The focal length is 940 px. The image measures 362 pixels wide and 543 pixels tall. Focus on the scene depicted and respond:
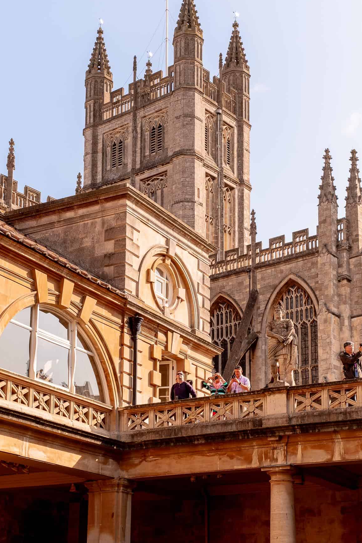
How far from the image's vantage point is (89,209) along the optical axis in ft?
85.6

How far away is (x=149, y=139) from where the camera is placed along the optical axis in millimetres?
68943

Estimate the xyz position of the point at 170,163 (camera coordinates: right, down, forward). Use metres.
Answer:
(-0.71, -7.55, 65.60)

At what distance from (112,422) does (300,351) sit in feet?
81.7

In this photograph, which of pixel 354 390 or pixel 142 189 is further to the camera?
pixel 142 189

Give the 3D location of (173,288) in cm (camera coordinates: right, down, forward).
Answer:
(-22, 51, 2738)

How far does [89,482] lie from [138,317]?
444cm

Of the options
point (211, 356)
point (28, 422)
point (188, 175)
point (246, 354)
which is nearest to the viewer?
point (28, 422)

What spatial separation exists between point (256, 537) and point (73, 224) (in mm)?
9861

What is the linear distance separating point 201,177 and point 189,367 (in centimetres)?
3897

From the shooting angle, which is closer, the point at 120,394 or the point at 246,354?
the point at 120,394

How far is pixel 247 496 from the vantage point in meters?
25.2

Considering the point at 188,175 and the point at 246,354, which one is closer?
the point at 246,354

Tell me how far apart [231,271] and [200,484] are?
26.7 m

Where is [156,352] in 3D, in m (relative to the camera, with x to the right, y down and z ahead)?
(-0.65, 2.18, 25.29)

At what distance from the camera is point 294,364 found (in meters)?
21.7

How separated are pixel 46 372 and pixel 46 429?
66.4 inches

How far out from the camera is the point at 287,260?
4842cm

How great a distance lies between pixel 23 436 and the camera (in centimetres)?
1986

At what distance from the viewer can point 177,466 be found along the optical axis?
2169 cm

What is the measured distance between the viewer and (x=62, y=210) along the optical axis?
2675cm

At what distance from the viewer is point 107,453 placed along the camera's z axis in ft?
73.4

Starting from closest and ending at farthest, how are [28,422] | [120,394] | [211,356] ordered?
1. [28,422]
2. [120,394]
3. [211,356]
